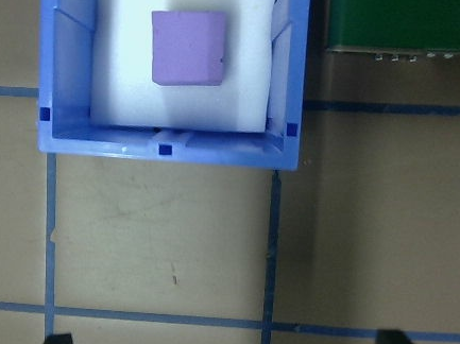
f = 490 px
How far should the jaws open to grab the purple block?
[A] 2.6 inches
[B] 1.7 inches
A
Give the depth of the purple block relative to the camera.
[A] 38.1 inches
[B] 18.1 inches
B
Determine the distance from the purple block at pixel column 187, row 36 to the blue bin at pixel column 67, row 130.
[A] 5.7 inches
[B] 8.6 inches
A
